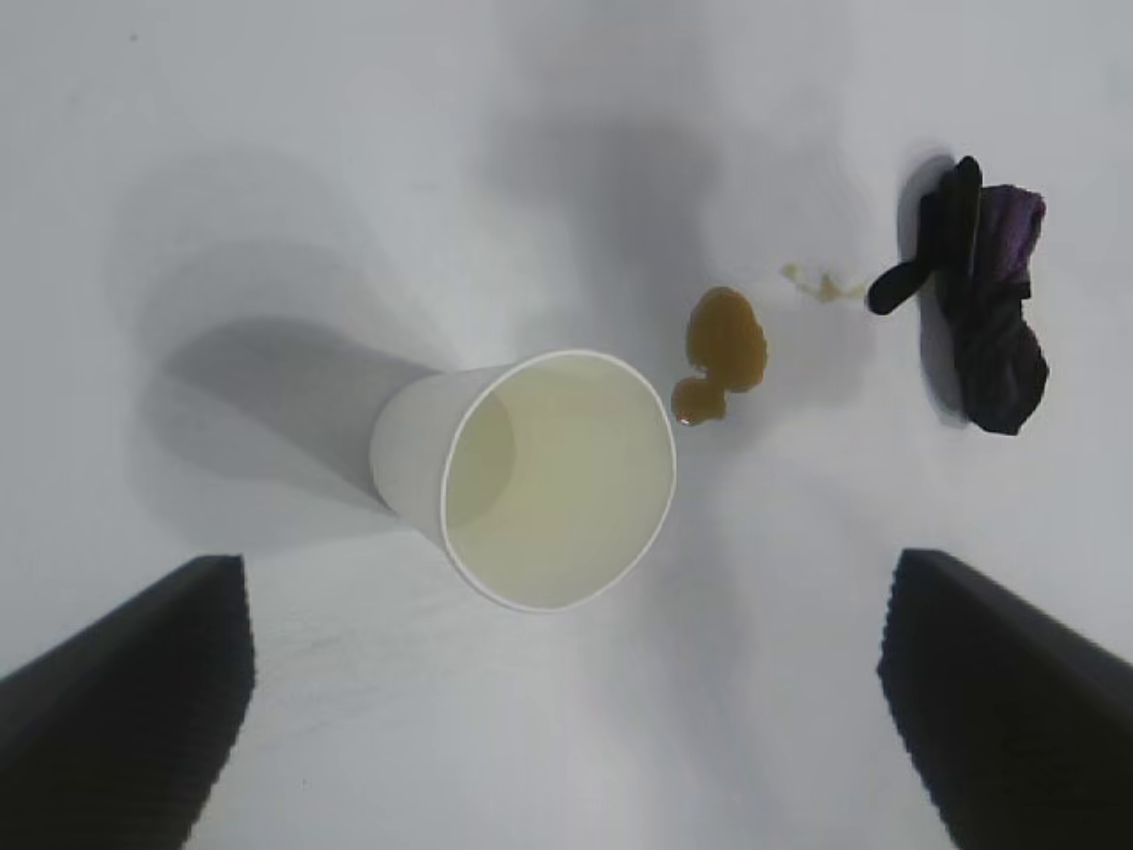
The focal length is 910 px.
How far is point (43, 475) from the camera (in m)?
0.24
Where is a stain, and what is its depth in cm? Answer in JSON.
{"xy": [726, 344], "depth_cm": 36.9}
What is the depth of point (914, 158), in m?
0.43
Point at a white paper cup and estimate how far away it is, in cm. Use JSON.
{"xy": [533, 468], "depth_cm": 32.1}
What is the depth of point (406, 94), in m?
0.29
